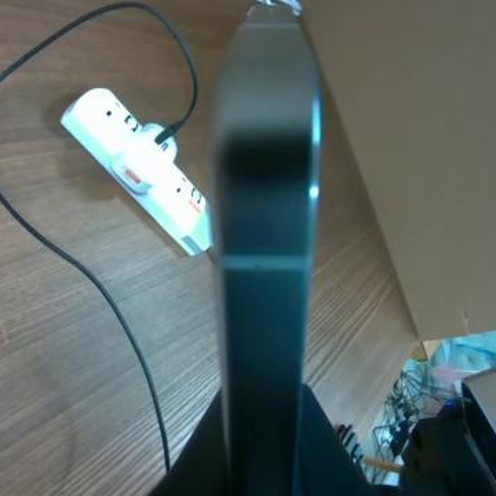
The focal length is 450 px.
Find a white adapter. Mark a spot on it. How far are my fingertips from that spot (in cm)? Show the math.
Where the fingertips would meet: at (264, 407), depth ≈ 9.5 cm
White adapter: at (99, 123), depth ≈ 44.1 cm
Ahead = object depth - fingertip depth = 44.1 - 9.5 = 34.6 cm
Right of the fingertips ≈ -16.6 cm
Down from the fingertips ≈ -15.8 cm
Straight-line distance = √(ahead² + right² + down²) = √(34.6² + (-16.6)² + (-15.8)²) = 41.5 cm
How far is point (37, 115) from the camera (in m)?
0.423
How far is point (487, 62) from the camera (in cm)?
74.7
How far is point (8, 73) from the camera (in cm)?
41.0
